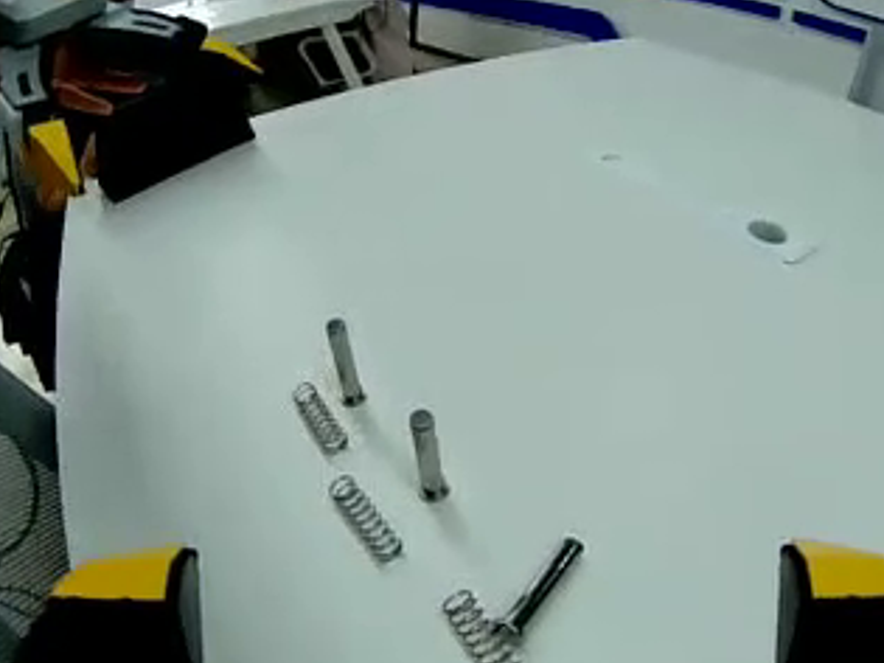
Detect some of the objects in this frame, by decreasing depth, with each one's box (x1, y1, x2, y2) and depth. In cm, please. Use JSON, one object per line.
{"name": "metal spring", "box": [292, 382, 348, 452], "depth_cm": 34.2}
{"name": "metal pin", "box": [326, 317, 365, 407], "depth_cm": 32.6}
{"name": "metal spring", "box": [328, 475, 404, 565], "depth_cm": 27.3}
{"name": "metal pin", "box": [410, 410, 449, 503], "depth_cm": 26.5}
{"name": "metal pin", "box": [494, 537, 584, 641], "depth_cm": 23.2}

